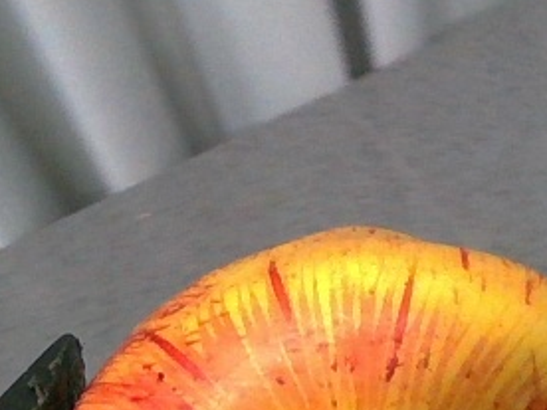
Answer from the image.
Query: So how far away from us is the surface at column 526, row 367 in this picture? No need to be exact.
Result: 0.07 m.
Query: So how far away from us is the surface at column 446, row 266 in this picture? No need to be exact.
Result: 0.08 m.
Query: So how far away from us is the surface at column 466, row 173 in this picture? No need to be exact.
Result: 0.40 m.
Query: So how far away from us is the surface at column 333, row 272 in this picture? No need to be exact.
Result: 0.08 m.
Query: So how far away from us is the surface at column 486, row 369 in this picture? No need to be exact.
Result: 0.07 m.
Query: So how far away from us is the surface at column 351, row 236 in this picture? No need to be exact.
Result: 0.08 m.
